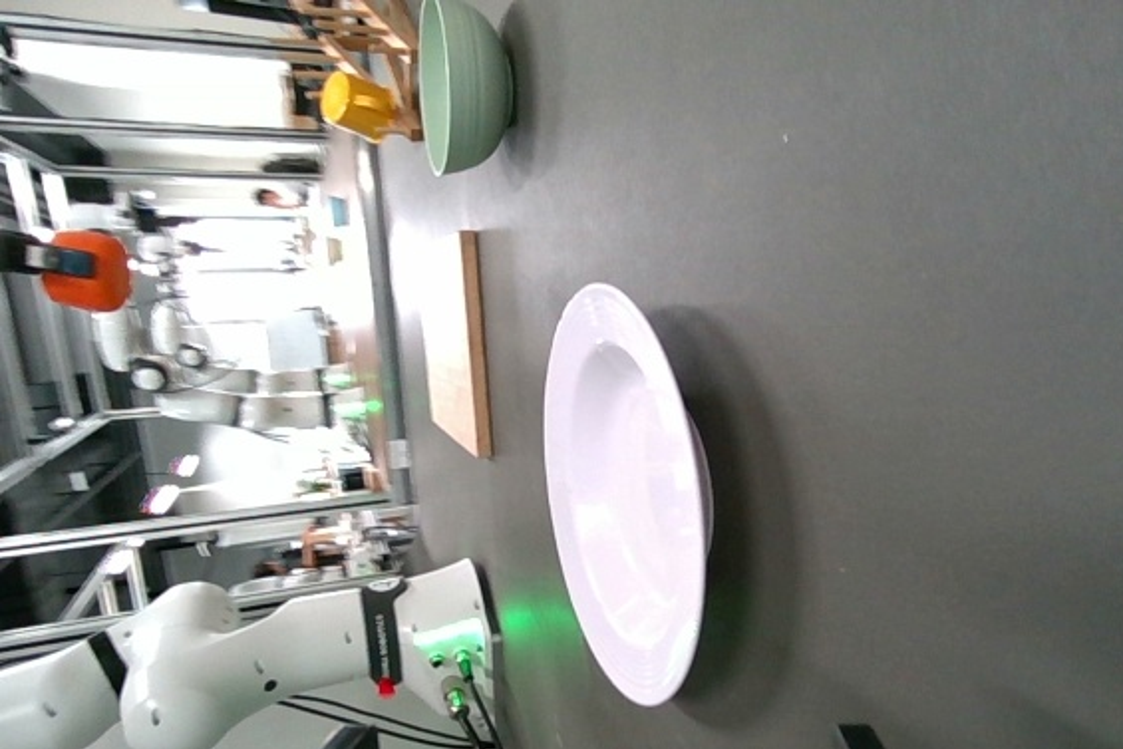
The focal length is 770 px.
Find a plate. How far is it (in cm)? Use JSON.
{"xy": [629, 485], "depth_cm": 43.3}
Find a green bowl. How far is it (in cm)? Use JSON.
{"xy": [466, 74], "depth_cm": 55.9}
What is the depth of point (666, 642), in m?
0.372
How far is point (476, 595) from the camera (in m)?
0.937
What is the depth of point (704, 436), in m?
0.370
